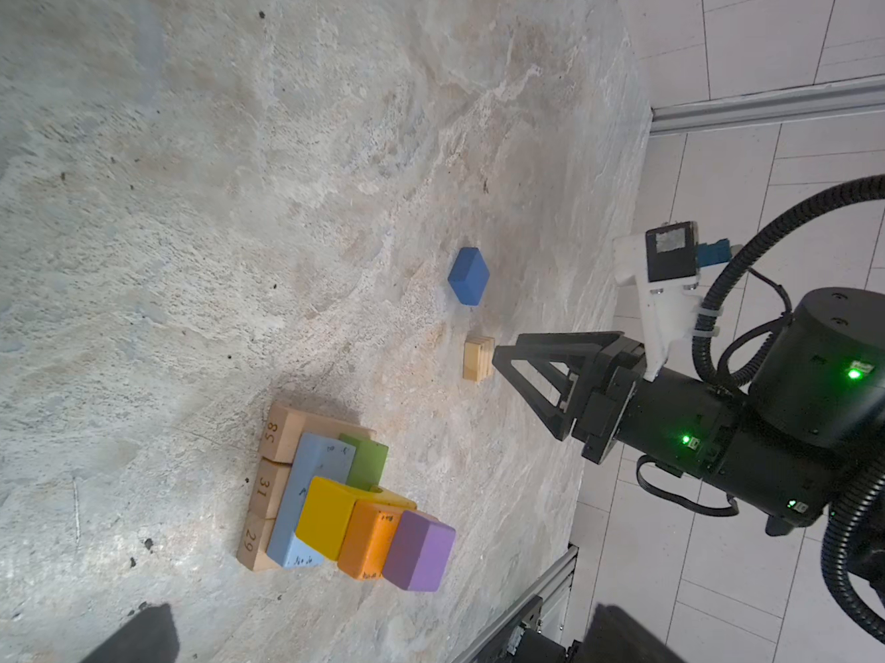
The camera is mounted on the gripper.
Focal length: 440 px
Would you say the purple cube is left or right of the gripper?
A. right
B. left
A. right
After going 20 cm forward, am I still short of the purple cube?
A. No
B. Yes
A. No
